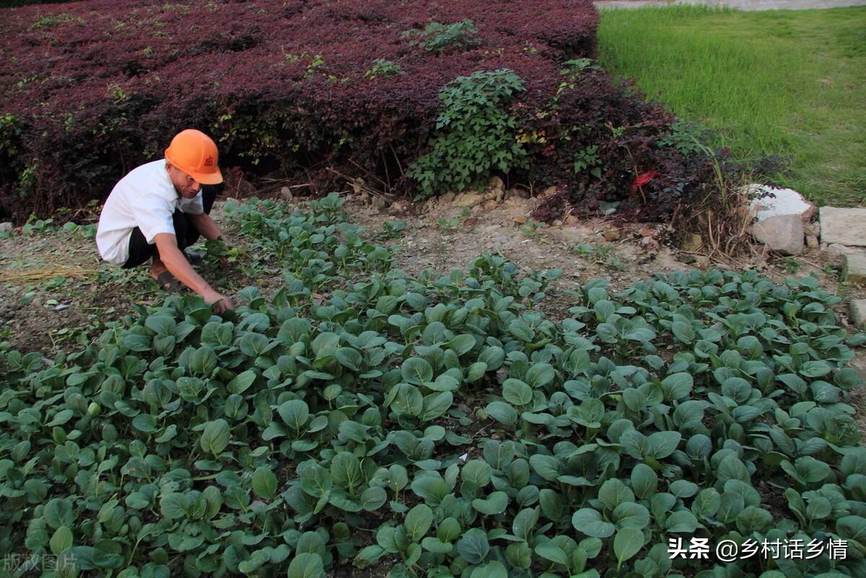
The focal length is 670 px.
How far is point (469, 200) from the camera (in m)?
4.87
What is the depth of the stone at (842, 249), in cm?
425.0
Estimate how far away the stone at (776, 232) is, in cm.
428.5
